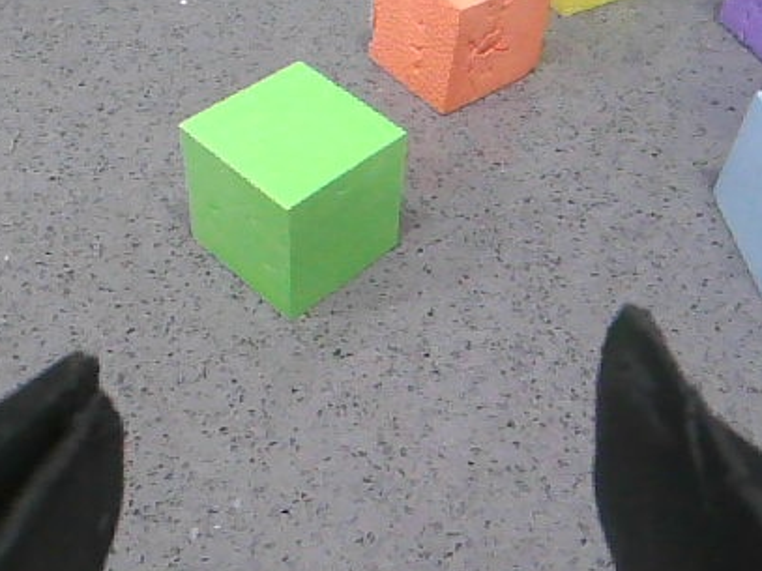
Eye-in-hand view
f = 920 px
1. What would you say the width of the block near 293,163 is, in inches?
~3.5 inches
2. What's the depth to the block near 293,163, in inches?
~12.7 inches
